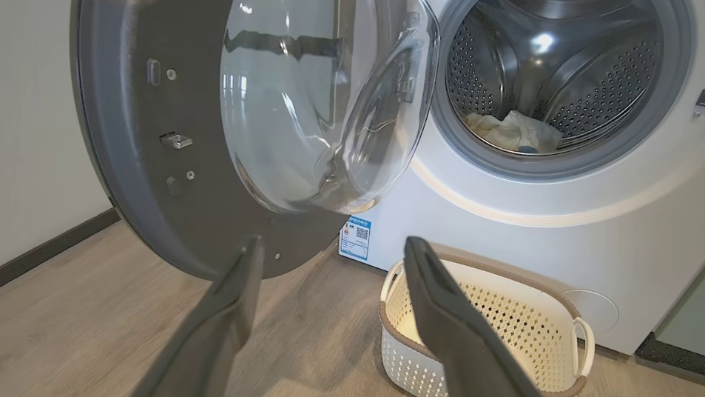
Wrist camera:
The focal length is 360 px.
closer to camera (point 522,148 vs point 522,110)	point 522,148
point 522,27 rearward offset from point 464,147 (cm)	13
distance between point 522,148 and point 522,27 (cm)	26
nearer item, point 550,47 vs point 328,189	point 328,189
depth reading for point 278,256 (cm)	42
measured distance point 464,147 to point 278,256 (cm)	37
